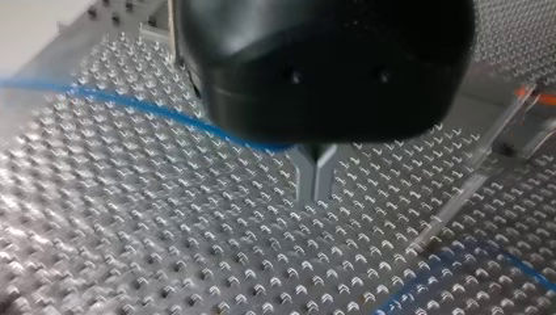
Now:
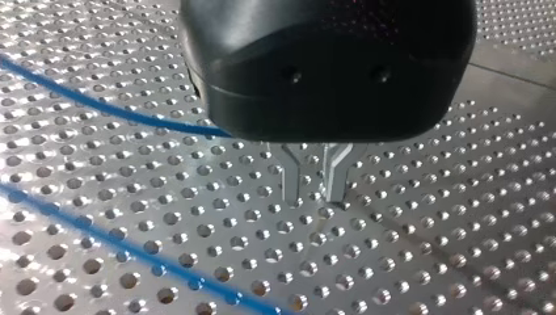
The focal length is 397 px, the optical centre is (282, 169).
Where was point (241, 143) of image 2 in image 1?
[346, 208]
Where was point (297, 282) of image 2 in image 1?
out of view
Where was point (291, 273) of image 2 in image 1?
out of view
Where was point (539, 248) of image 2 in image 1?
out of view
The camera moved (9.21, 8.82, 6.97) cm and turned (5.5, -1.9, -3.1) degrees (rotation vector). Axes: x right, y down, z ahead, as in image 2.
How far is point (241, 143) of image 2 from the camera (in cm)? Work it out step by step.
Same point in image 1: (346, 208)
Lens distortion: small
Corrected for the turn = (346, 208) rotated by (-5.5, 1.9, 3.1) degrees = (357, 251)
Disparity in x = 357 - 241 = 116 px
Pixels from centre = 357 - 282 = 75 px
Depth = (focal length * move right - pixels from centre * move ahead) / disparity = (397 * 9.21 - 75 * 6.97) / 116 = (3656.37 - 522.75) / 116 = 3133.62 / 116 = 27.0 cm
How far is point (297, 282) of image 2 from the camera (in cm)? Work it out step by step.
Same point in image 1: out of view, so can't triangulate
Depth by eye ~ 20.8 cm
